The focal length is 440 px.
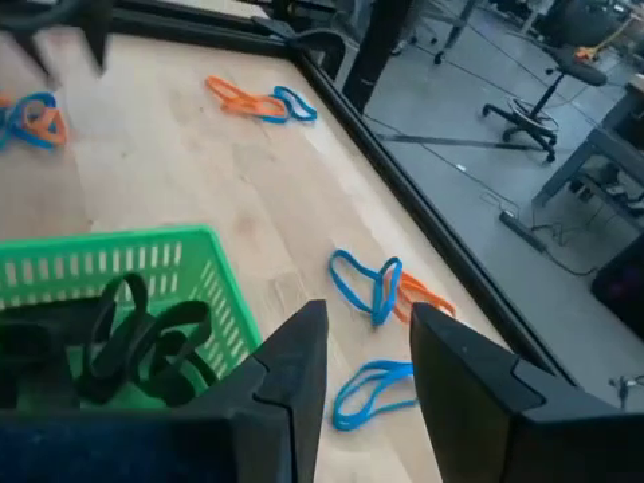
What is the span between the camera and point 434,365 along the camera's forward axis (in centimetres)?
8.6

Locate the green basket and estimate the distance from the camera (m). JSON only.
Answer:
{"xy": [58, 274], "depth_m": 0.233}

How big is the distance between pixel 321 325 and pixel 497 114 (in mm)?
3740

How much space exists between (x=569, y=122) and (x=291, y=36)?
143.13 inches

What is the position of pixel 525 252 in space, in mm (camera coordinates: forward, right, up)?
(2120, 1006, -56)

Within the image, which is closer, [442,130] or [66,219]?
[66,219]

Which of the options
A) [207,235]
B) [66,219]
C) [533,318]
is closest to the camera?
[207,235]

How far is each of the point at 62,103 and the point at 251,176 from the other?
17.6cm

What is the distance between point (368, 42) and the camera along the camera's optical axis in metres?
1.879

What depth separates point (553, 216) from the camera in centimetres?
249.4

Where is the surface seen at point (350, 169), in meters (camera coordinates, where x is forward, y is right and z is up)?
(0.480, 0.032, 0.079)

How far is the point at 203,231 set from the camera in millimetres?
262

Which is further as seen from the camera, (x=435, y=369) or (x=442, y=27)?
(x=442, y=27)

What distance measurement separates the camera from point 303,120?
1.691ft

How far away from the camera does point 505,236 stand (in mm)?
2159

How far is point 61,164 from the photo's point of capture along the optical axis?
33.6 centimetres

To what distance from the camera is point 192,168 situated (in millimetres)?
387

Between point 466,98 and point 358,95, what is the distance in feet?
5.817
